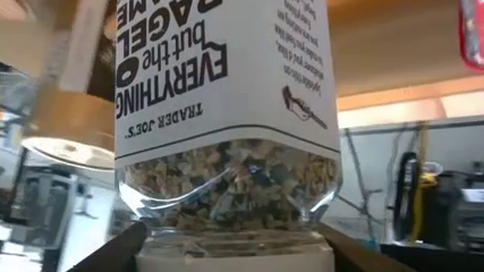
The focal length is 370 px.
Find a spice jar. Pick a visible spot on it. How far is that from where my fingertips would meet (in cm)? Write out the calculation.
Where the fingertips would meet: at (230, 237), depth ≈ 11.0 cm
Spice jar: at (228, 145), depth ≈ 7.5 cm
Ahead = object depth − fingertip depth = 7.5 − 11.0 = -3.5 cm
Right of the fingertips ≈ -0.3 cm
Down from the fingertips ≈ -2.5 cm
Distance = √(ahead² + right² + down²) = √((-3.5)² + (-0.3)² + (-2.5)²) = 4.3 cm
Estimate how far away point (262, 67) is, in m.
0.077
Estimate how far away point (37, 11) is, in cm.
18.9
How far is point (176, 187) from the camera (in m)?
0.082
